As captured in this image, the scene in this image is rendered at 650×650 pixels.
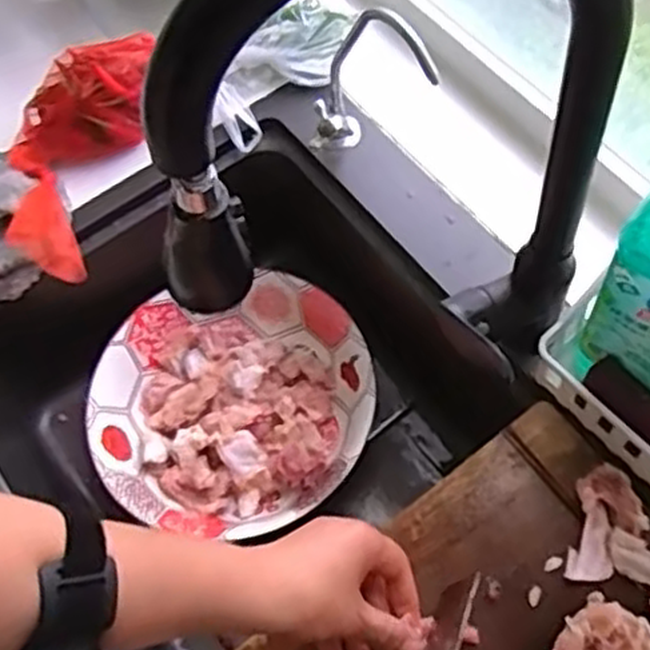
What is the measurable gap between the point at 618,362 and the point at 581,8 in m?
0.285

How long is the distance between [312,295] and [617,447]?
0.348 metres

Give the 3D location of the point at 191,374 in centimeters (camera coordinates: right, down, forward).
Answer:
(-13.2, 4.8, 84.1)

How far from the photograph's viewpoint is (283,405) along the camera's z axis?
802mm

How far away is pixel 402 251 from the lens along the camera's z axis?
726 millimetres

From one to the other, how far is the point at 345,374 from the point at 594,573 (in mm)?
330

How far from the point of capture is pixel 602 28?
1.159 feet

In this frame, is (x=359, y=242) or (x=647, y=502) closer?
(x=647, y=502)

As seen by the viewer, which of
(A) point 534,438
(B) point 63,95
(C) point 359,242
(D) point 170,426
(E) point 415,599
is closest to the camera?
(E) point 415,599

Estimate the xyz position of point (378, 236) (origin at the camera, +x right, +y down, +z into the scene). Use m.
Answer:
(0.050, -0.081, 0.744)

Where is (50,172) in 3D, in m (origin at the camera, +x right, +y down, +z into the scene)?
(-0.242, -0.136, 0.736)

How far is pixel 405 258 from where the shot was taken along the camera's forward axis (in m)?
0.725

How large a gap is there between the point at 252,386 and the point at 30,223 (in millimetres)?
267

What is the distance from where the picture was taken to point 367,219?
73.9cm

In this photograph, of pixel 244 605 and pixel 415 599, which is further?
pixel 415 599

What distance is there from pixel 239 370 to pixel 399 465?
18.5 cm

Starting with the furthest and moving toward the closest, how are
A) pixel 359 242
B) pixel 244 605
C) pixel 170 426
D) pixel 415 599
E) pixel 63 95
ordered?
pixel 359 242, pixel 170 426, pixel 63 95, pixel 415 599, pixel 244 605

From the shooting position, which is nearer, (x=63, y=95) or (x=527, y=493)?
(x=527, y=493)

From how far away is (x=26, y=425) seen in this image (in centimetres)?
82.6

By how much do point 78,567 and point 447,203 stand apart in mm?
447

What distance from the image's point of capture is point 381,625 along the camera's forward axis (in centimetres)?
51.8

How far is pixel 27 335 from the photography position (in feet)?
2.601

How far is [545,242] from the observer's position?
528mm
